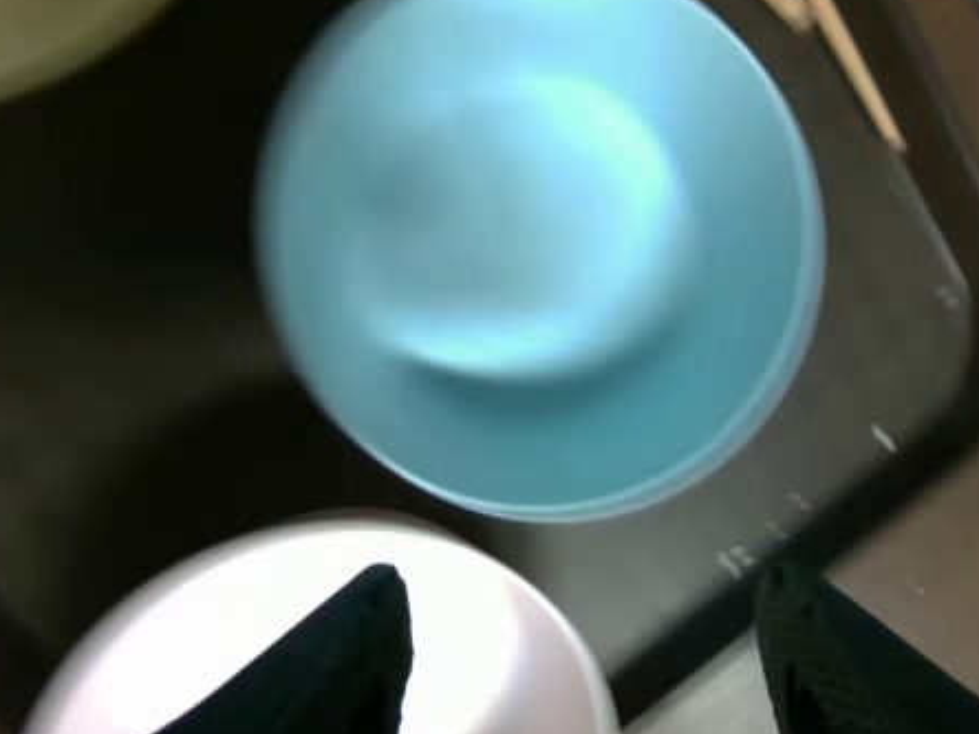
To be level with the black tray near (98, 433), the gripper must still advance 77 millimeters.
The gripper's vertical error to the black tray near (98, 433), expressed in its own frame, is 24 millimeters down.
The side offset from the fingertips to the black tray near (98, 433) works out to 118 millimeters left.
